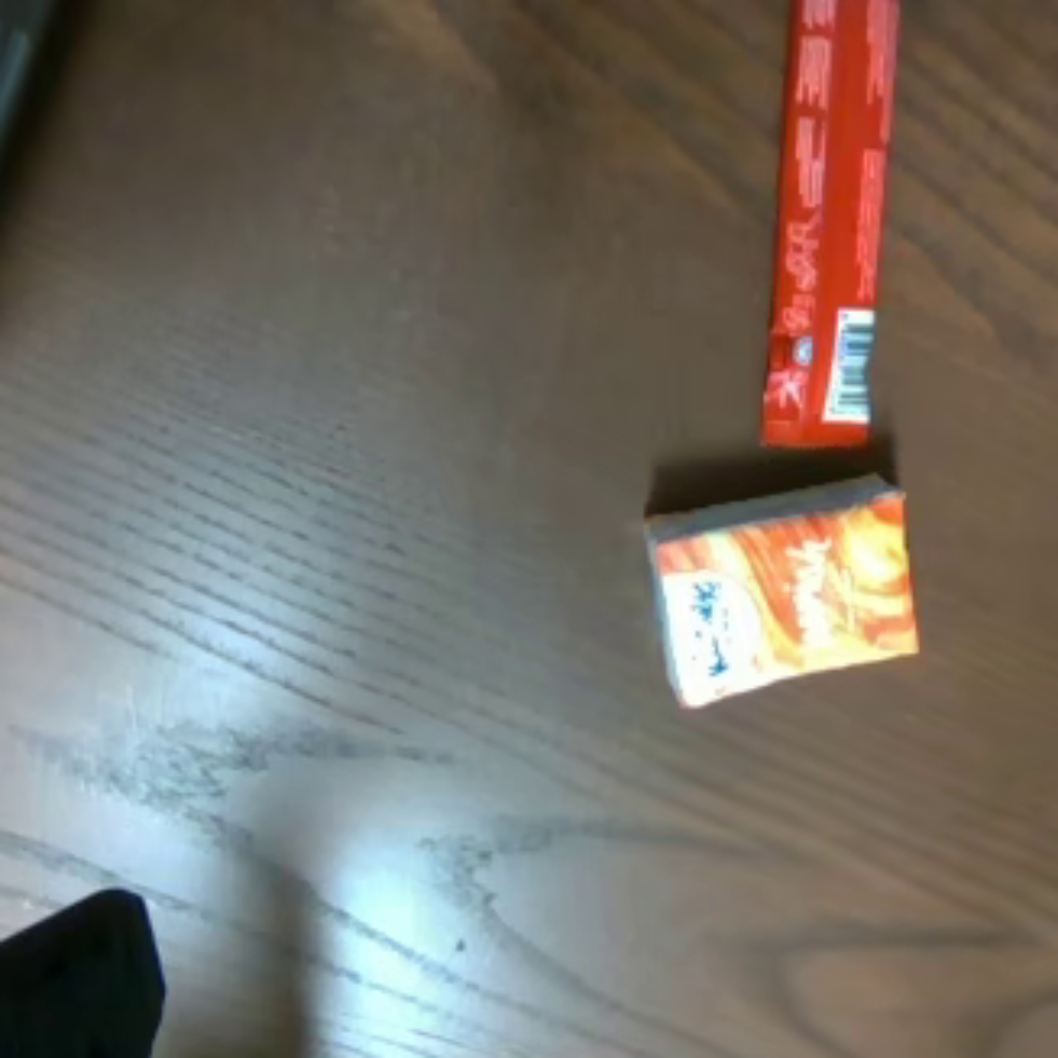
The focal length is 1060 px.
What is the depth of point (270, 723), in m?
0.314
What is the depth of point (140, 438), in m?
0.286
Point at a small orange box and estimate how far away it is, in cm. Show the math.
Location: (784, 567)
Edge pixels: (661, 616), (908, 567)
Size in the image = √((908 - 661)² + (616 - 567)²) = 252 px
Real size ≈ 7.3 cm
Distance = focal length × real size / size in the image = 1060 × 7.3 / 252 = 30.7 cm
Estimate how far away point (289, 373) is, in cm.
28.8
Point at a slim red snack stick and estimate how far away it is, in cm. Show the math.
Location: (813, 360)
Edge pixels: (780, 219), (877, 226)
Size in the image = √((877 - 780)² + (226 - 219)²) = 97 px
Real size ≈ 2.7 cm
Distance = focal length × real size / size in the image = 1060 × 2.7 / 97 = 29.5 cm
